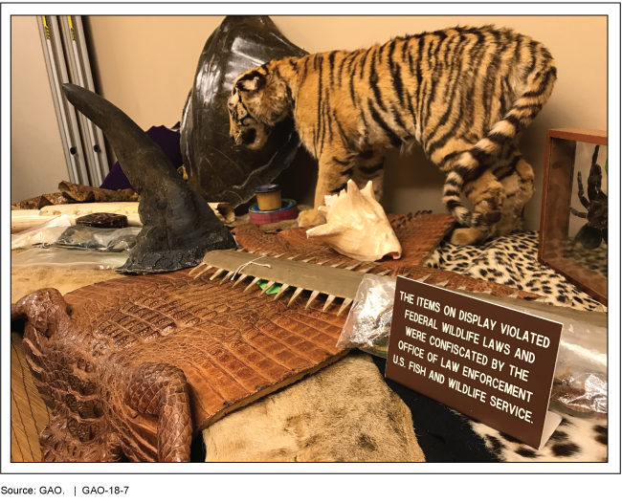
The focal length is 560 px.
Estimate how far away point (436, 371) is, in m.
0.704
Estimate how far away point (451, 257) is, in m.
1.146
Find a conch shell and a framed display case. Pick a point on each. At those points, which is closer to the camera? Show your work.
Conch shell: pixel (357, 226), depth ≈ 107.4 cm
Framed display case: pixel (576, 207), depth ≈ 97.2 cm
Depths: 97.2 < 107.4
Answer: framed display case
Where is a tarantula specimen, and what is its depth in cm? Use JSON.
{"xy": [592, 207], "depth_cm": 92.7}
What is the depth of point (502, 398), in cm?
65.6
